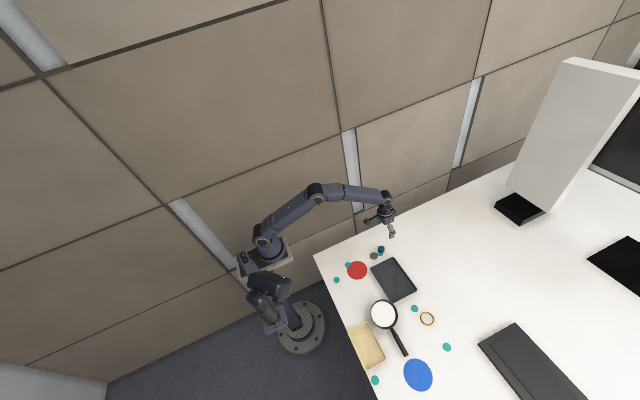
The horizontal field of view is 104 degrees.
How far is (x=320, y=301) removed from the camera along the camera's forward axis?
199.9 centimetres

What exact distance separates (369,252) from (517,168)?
86.6 centimetres

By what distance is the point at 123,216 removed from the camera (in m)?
1.105

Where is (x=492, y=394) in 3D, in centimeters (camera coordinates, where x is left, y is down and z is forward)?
(-61.8, 69.7, 89.8)

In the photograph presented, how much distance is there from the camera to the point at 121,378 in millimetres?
1895

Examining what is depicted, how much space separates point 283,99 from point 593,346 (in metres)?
1.521

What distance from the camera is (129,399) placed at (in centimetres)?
178.7

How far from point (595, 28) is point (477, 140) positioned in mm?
840

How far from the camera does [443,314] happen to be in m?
1.102

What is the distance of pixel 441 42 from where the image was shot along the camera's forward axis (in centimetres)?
115.5

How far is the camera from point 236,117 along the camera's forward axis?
1.021m

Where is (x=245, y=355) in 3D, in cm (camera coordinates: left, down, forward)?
(54.6, 113.9, 183.6)

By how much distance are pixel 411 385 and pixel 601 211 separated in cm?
131.0

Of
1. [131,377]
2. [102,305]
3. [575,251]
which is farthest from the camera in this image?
[131,377]

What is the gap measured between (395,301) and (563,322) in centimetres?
64.2

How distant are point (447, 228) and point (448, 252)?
6.07 inches

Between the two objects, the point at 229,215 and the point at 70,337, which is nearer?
the point at 229,215

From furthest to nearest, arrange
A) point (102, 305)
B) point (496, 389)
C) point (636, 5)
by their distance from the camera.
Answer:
point (636, 5) → point (102, 305) → point (496, 389)

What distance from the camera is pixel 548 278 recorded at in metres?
1.119

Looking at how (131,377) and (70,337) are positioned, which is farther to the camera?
(131,377)

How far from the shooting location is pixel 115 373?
6.045ft

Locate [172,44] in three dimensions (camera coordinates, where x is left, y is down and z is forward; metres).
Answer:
(0.473, -0.499, 0.804)

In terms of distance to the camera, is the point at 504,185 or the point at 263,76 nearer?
the point at 263,76
